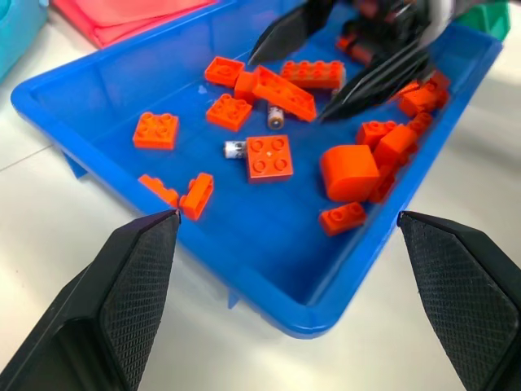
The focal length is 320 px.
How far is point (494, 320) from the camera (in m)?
0.061
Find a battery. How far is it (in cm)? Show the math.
Location: (275, 113)
Opposite edges: (275, 106), (275, 129)
Apparent size = 129 - 106 = 23 px
Real size ≈ 2.1 cm
Distance = focal length * real size / apparent size = 320 * 2.1 / 23 = 29.2 cm
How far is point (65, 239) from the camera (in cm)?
20.9
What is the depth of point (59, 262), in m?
0.199
